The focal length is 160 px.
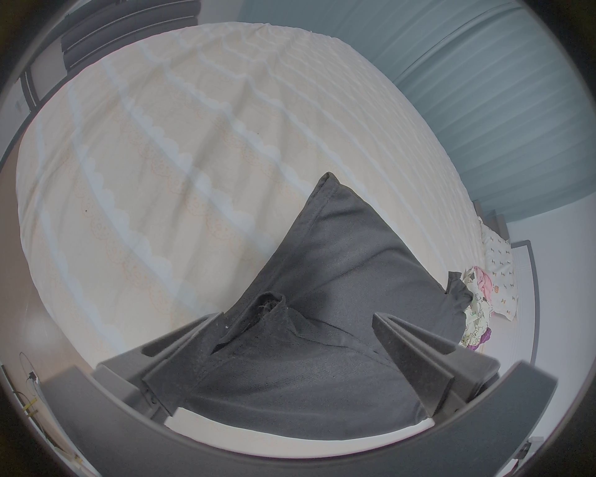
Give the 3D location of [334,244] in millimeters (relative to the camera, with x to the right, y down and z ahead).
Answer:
(39, 6, 167)

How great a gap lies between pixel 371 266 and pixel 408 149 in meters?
0.392

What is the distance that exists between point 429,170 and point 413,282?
1.343 feet

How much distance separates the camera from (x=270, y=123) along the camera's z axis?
0.173 metres

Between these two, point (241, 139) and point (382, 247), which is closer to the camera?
point (241, 139)

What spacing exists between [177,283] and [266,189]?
0.379ft

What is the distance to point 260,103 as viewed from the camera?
0.572 ft

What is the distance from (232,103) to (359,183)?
0.201 metres

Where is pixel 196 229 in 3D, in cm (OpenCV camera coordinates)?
(-8.3, -0.7, 12.1)

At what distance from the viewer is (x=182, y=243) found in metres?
0.114

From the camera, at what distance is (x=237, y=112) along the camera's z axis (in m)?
0.157

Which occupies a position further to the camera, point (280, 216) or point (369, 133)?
point (369, 133)

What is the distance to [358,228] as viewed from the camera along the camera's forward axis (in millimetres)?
183

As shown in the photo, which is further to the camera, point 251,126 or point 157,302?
point 251,126

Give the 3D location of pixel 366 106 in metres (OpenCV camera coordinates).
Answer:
(0.170, -0.326, 0.309)

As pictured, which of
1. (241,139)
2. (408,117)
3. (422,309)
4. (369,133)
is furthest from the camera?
(408,117)

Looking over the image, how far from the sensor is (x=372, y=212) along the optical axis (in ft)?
0.653

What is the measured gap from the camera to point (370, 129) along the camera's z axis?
0.281 metres

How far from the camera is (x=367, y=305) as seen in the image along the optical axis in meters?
0.174

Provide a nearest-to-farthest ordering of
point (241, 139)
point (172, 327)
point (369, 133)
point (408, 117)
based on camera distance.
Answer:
point (172, 327) → point (241, 139) → point (369, 133) → point (408, 117)

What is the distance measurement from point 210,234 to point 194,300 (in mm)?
55

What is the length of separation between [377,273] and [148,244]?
0.787ft

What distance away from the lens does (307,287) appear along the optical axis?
0.147m
